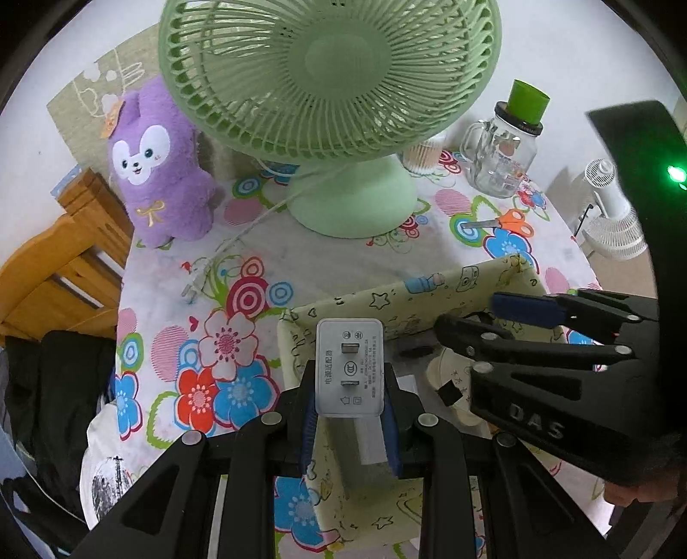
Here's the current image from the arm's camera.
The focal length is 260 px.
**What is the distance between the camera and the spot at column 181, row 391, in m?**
0.224 meters

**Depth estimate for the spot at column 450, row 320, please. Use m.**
0.138 meters

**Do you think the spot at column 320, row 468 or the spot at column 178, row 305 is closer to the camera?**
the spot at column 320, row 468

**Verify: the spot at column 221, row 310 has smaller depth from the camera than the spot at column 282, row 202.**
yep

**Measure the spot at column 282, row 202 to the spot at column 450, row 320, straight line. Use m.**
0.258 meters

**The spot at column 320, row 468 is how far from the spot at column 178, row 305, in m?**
0.248 meters

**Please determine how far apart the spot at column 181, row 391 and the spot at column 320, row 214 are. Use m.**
0.254 meters

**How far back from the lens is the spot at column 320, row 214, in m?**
0.301 meters

